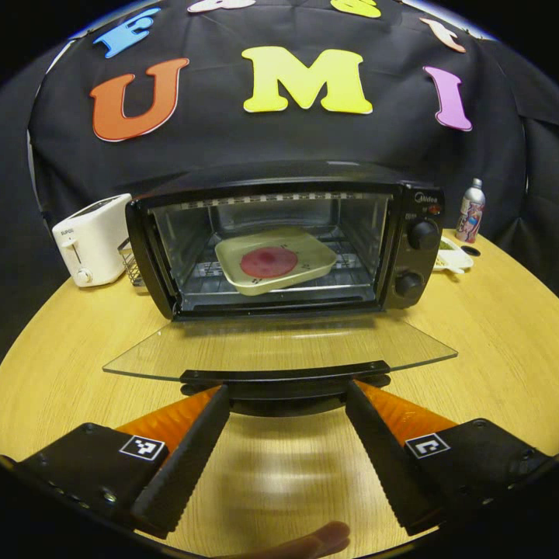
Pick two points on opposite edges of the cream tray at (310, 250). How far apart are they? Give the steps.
Physical size ~ 13.9 cm
Opposite edges: (223, 271), (328, 247)
Size in the image = sqrt((328 - 223)**2 + (271 - 247)**2) = 108 px
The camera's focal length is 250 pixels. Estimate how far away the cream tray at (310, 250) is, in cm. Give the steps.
Distance from the camera = focal length * physical size / size in the image = 250 * 13.9 / 108 = 32.2 cm
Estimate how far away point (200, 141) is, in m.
0.463
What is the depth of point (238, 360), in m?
0.249
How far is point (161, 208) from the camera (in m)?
0.198
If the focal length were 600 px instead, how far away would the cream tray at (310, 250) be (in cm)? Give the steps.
Distance from the camera = focal length * physical size / size in the image = 600 * 13.9 / 108 = 77.2 cm
